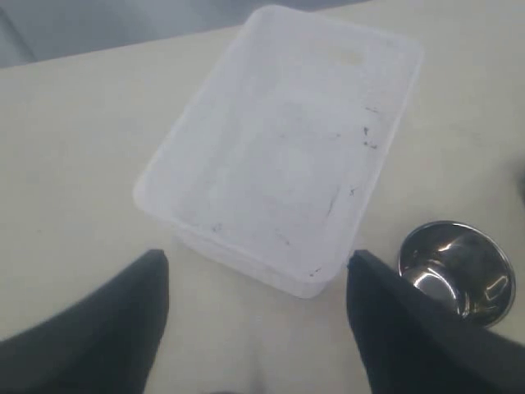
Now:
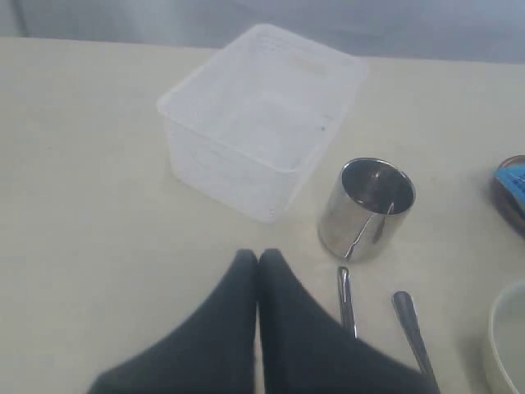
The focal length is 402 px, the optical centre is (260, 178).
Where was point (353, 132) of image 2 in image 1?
[408, 128]
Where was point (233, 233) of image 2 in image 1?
[265, 322]
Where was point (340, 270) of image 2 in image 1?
hidden
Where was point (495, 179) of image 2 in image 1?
out of view
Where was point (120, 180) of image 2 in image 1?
[124, 261]
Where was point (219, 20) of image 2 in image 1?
out of view
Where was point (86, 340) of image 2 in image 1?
out of view
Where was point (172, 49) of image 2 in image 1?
[167, 46]
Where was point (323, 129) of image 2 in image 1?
[367, 131]
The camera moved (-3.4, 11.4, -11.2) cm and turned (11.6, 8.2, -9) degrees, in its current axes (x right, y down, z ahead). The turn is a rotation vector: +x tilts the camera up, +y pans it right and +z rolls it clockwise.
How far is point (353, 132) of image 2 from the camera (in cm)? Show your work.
Same point in image 1: (408, 128)
Lens distortion: small
With the camera's turn undone = (408, 128) rotated by (-11.6, -8.2, 9) degrees = (345, 228)
Parallax in y = 228 - 132 = 96 px
Pixels from centre = 228 - 178 = 50 px
Depth = (focal length · move down - pixels from centre · move ahead) / parallax = (402 · 11.4 - 50 · (-11.2)) / 96 = (4582.8 - (-560)) / 96 = 5142.8 / 96 = 53.6 cm
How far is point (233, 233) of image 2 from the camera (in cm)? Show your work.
Same point in image 1: (265, 322)
Lens distortion: small
With the camera's turn undone = (265, 322) rotated by (-11.6, -8.2, 9) degrees = (172, 419)
Parallax in y = 419 - 233 = 186 px
Pixels from centre = 419 - 178 = 241 px
Depth = (focal length · move down - pixels from centre · move ahead) / parallax = (402 · 11.4 - 241 · (-11.2)) / 186 = (4582.8 - (-2699.2)) / 186 = 7282 / 186 = 39.2 cm
